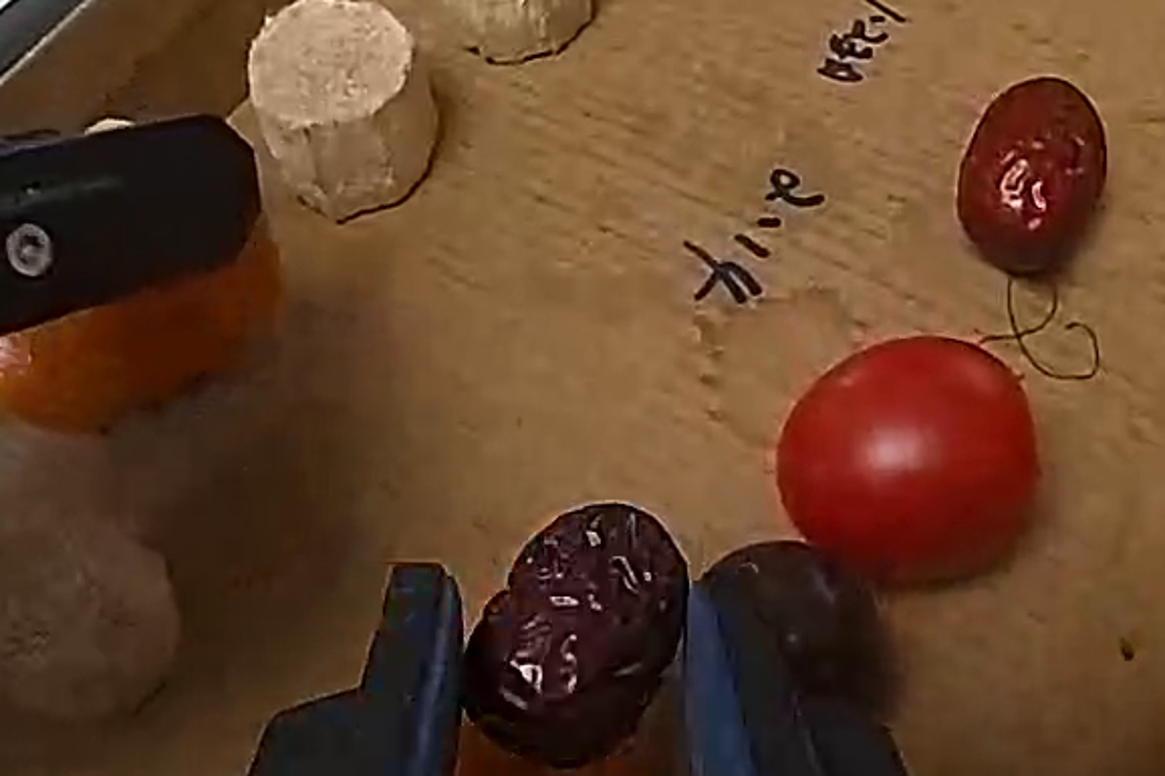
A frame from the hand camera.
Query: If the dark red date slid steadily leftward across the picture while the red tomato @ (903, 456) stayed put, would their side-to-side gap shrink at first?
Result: No.
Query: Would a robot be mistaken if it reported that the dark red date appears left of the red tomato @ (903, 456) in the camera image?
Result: No.
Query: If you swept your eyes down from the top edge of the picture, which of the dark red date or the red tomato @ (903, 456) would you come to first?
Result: The red tomato.
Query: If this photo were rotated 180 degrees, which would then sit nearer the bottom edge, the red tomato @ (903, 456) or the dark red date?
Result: The red tomato.
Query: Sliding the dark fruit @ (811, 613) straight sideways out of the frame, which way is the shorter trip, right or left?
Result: Right.
